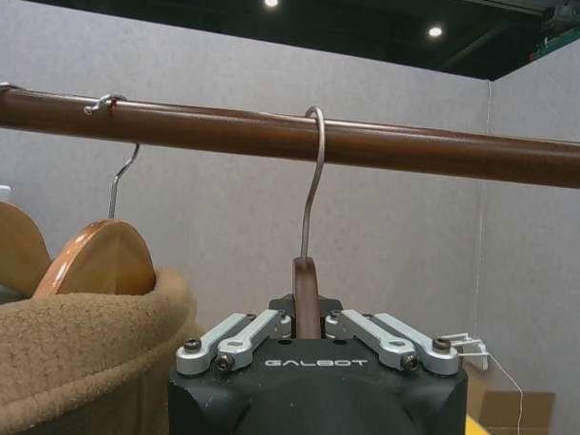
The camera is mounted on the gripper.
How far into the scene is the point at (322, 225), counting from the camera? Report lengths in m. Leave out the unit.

1.86

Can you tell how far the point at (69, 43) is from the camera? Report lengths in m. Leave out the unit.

1.74

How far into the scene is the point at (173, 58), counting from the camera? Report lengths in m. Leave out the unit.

1.81

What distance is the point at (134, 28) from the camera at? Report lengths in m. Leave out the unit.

1.74

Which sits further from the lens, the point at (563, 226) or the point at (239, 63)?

point at (239, 63)

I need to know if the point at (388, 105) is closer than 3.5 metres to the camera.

yes

